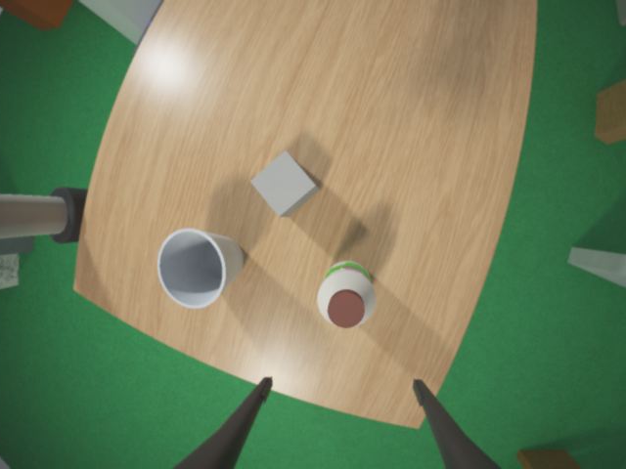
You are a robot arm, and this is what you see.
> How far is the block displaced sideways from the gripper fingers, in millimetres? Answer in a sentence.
Centering the tool tip on the block calls for a sideways translation of 59 mm left.
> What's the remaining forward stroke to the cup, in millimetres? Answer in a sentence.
In the gripper's forward direction, the gap from the tips to the cup measures 210 mm.
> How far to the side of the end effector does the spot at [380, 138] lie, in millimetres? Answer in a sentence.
The lateral move that lines the hand up with the spot at [380, 138] is 40 mm right.
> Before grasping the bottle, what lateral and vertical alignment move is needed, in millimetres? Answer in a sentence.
To point right at the bottle, I need to shift 2 mm right and 13 mm up.
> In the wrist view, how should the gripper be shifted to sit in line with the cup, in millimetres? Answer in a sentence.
Pointing the fingers straight at the cup calls for a shift of 172 mm left and 19 mm up.
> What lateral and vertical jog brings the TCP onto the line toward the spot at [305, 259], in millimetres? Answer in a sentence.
The planar move that aligns the end effector with the spot at [305, 259] is 44 mm left and 27 mm up.
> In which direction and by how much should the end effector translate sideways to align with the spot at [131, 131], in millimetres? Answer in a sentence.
For the fingers to line up with the spot at [131, 131], the hand should shift 299 mm left.
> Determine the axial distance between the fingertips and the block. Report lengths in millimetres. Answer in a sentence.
In the gripper's forward direction, the gap from the tips to the block measures 178 mm.
